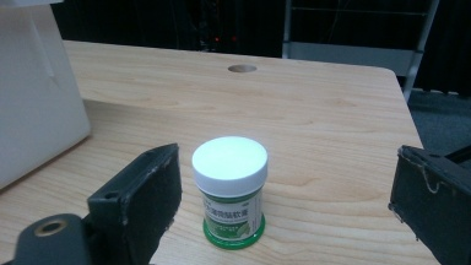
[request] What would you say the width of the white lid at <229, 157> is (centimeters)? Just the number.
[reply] 3.6
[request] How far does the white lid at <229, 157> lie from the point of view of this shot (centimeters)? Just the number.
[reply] 14.0
